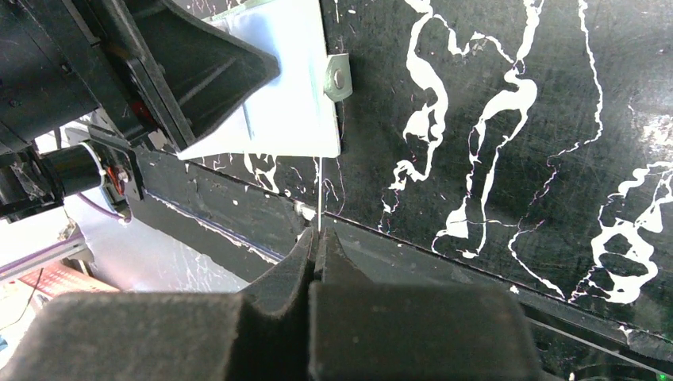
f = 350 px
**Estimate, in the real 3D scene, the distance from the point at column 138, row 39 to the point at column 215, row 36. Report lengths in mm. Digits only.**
46

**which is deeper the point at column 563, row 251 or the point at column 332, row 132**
point at column 332, row 132

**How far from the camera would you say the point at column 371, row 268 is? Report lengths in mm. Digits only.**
256

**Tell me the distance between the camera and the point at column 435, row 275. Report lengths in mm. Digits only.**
224

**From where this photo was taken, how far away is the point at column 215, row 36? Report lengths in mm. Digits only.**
179

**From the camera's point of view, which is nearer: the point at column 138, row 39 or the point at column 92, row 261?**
point at column 138, row 39

